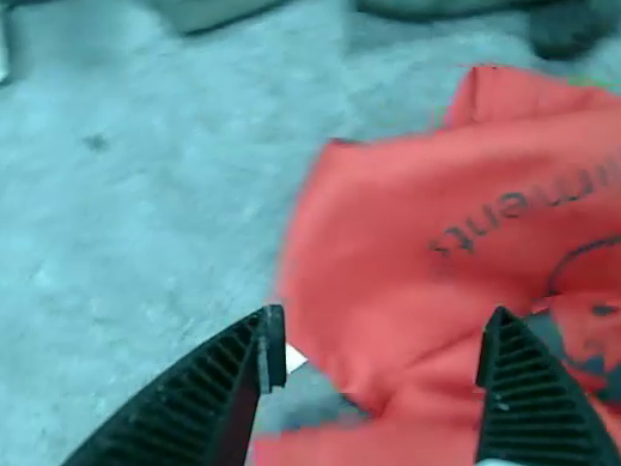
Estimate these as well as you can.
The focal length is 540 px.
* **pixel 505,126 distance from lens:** 23.9 centimeters
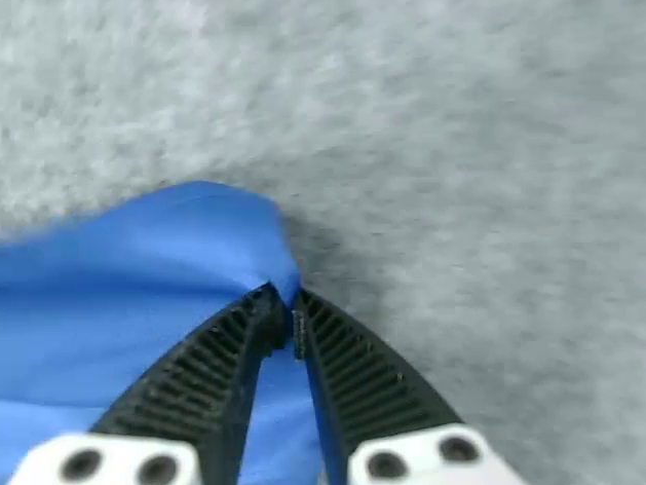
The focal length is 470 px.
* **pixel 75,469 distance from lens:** 7.4 centimeters
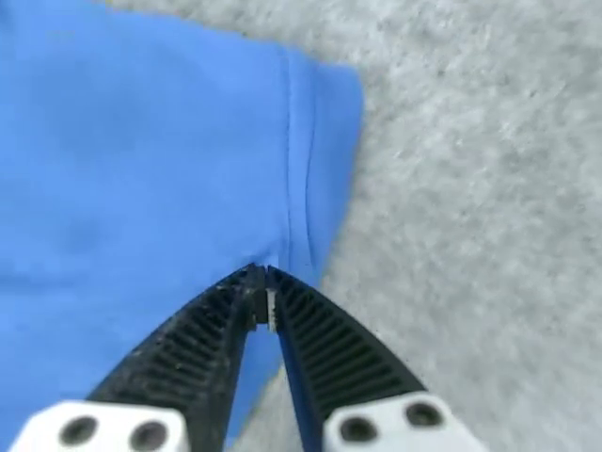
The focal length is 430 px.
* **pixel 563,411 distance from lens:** 19.4 centimeters
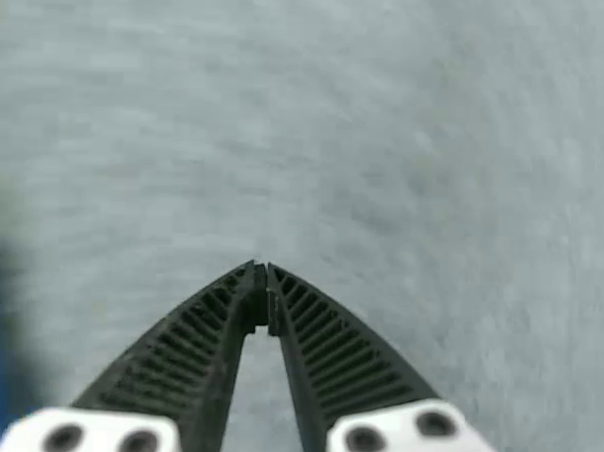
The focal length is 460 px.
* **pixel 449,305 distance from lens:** 22.5 centimeters
